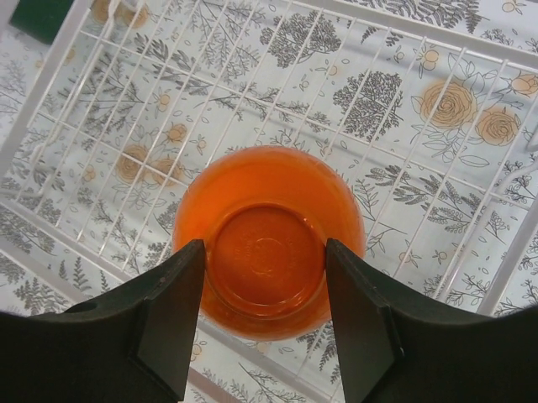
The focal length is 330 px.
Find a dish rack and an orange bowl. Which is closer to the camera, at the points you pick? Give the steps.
Dish rack: at (174, 84), depth ≈ 32.5 cm
Orange bowl: at (264, 207), depth ≈ 15.0 cm
Depths: 15.0 < 32.5
Answer: orange bowl
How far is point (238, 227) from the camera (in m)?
0.151
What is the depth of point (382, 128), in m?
0.273
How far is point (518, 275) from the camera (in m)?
0.239
